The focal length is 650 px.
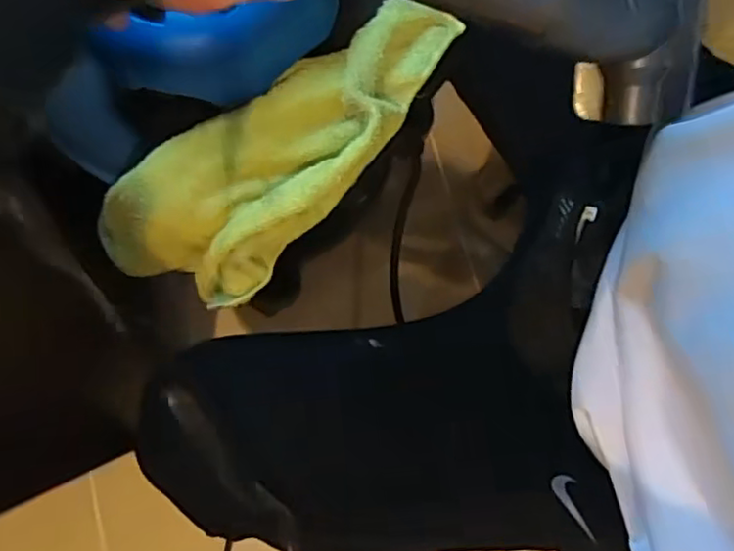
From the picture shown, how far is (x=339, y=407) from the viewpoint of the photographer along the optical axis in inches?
19.00

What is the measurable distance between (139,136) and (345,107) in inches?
5.90

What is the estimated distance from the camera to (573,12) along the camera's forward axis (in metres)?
0.30

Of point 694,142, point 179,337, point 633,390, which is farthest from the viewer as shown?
point 179,337

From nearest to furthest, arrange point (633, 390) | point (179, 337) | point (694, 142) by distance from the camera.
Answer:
1. point (694, 142)
2. point (633, 390)
3. point (179, 337)

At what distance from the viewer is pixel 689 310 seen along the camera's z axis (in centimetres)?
33.5

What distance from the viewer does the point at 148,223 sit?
0.46 metres

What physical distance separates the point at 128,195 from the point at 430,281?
44.7cm

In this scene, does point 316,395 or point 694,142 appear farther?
point 316,395

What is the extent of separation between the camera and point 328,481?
18.26 inches

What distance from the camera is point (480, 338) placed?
0.50m

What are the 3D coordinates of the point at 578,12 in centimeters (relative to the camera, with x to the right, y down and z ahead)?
(10.1, -12.6, 30.4)

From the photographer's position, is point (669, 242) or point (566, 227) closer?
point (669, 242)

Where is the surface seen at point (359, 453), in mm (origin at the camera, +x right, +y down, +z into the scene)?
(-6, 126, 473)

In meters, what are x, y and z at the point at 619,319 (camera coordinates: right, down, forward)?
(0.154, 0.026, 0.406)

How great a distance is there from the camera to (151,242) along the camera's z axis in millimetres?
479

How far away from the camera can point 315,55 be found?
44.2cm

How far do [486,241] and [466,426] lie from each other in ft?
1.18

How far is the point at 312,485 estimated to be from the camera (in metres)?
0.46

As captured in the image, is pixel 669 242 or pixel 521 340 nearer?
pixel 669 242

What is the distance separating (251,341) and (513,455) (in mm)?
217

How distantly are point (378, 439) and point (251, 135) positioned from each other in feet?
0.77

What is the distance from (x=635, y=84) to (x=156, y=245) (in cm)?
34.3
